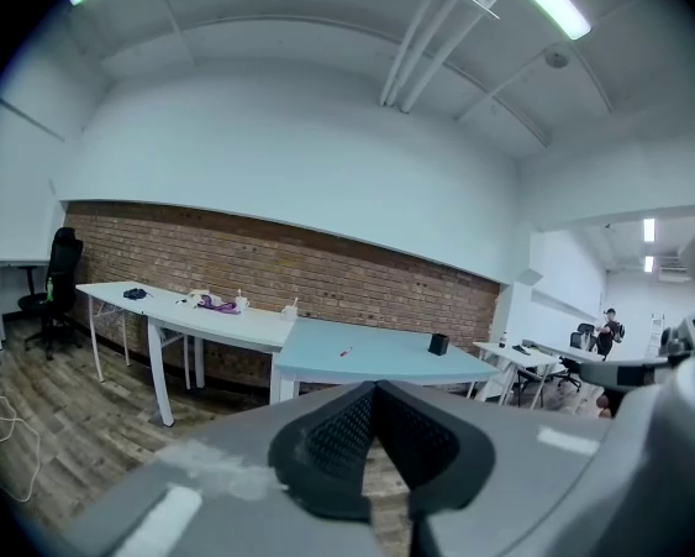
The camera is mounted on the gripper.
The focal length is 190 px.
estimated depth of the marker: 3 ft
